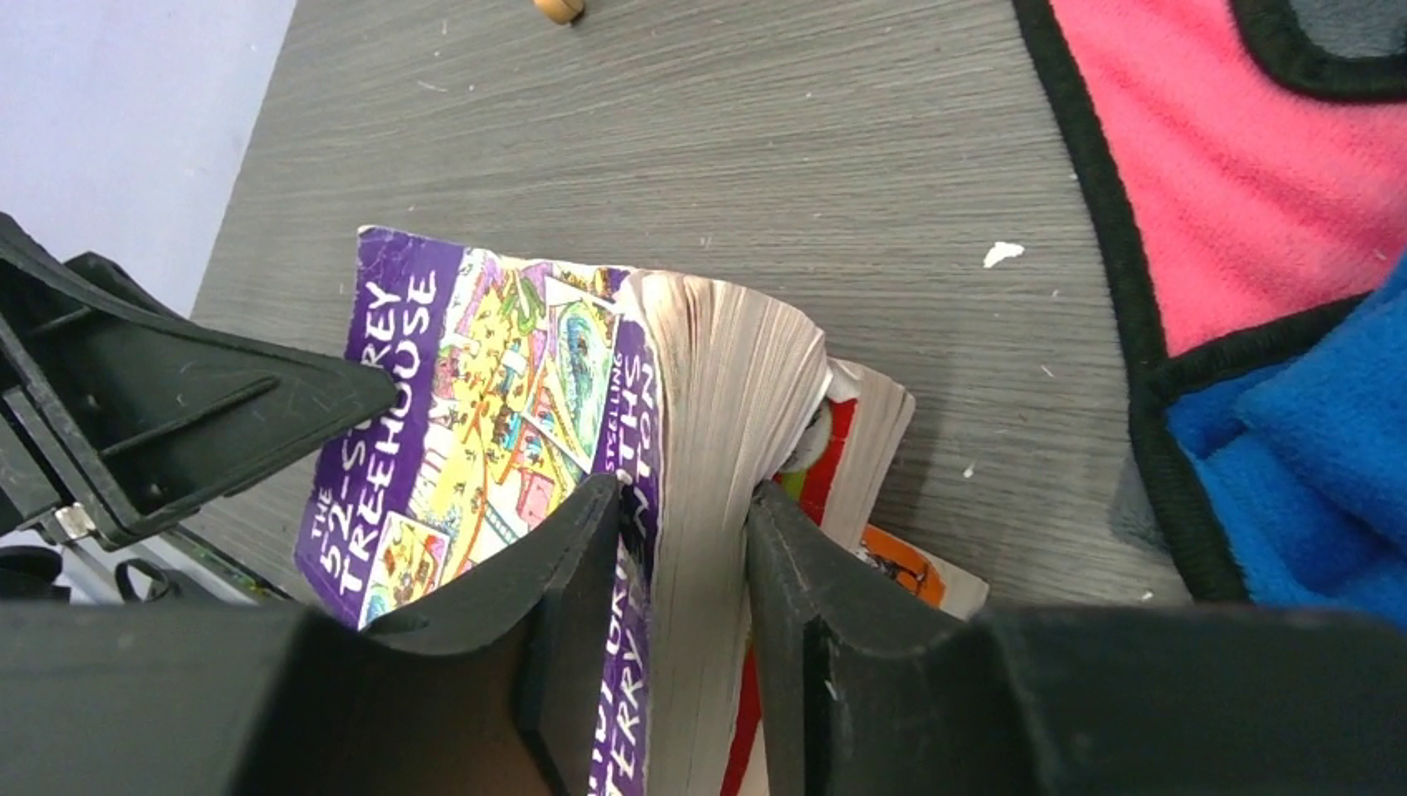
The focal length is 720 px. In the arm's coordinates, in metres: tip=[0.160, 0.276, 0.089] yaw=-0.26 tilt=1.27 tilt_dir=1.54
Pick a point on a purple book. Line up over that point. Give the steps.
Purple book: at (505, 340)
Where the gripper would land: (680, 494)
Offset right in the image ≈ -0.059 m
Offset up in the image ≈ 0.050 m
Image right, in the arm's axes = (cos(yaw), sin(yaw)) = (cos(-0.26), sin(-0.26)) = (0.966, -0.257)
Image up, in the arm's axes = (-sin(yaw), cos(yaw)) = (0.257, 0.966)
Move = offset right * image right + offset up * image up = -0.059 * (0.966, -0.257) + 0.050 * (0.257, 0.966) = (-0.044, 0.063) m
New position = tip + move = (0.160, 0.276) + (-0.044, 0.063) = (0.116, 0.339) m
Length of the move = sqrt((-0.044)^2 + 0.063^2) = 0.077 m
Lined up already (within 0.02 m)? 0.077 >= 0.02, so no
